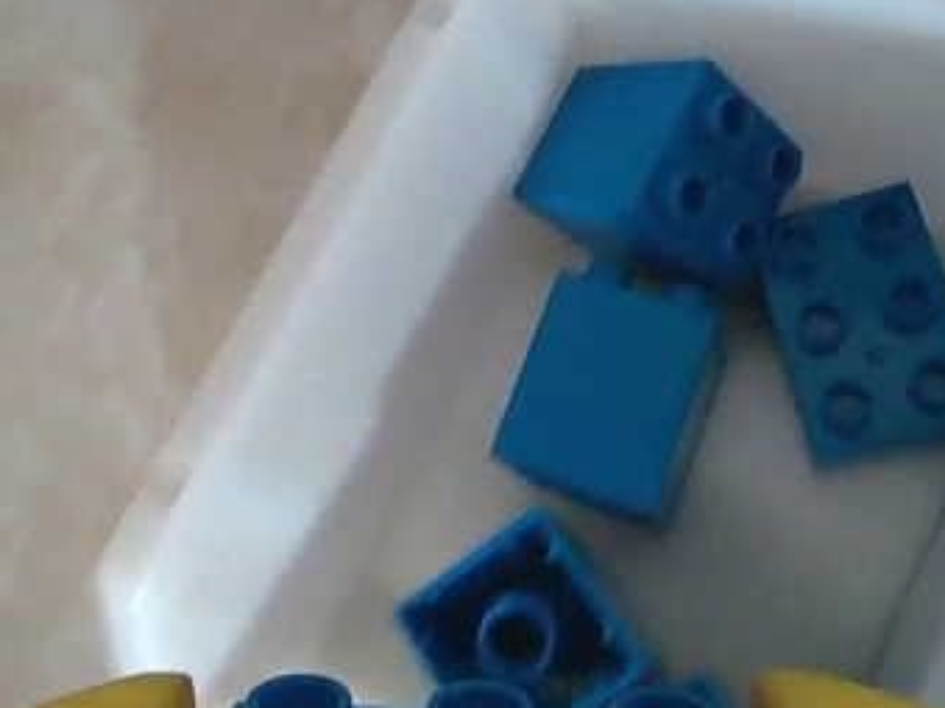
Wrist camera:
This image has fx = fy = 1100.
The blue lego located at (656, 165): how wide?
A: 1.3 inches
B: 2.9 inches
C: 1.9 inches
D: 4.3 inches
Answer: C
What is the distance between the camera and the blue brick located at (862, 305)?
A: 3.6 inches
B: 7.9 inches
Answer: B
Estimate how far from the lens the blue lego located at (656, 165) is.
A: 7.6 inches
B: 11.8 inches
Answer: A
